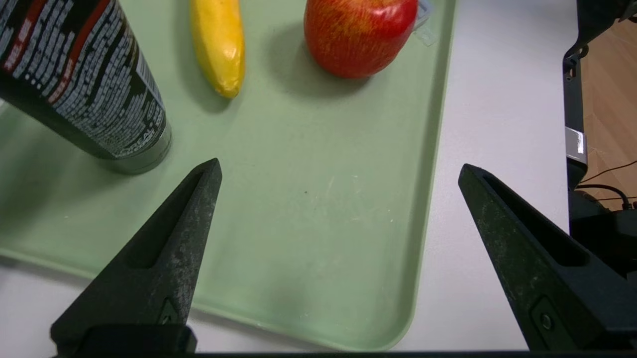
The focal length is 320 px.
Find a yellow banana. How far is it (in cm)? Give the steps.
Position in the image: (215, 14)
Opposite edges: (195, 51), (244, 44)
Span in pixels = √((244 - 195)² + (51 - 44)²) = 49 px
Actual span ≈ 3.2 cm
Distance from the camera = focal length × actual span / span in pixels = 320 × 3.2 / 49 = 20.9 cm
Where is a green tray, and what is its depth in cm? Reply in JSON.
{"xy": [321, 140], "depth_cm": 23.9}
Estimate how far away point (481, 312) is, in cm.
22.5
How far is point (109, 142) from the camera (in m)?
0.151
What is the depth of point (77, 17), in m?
0.110
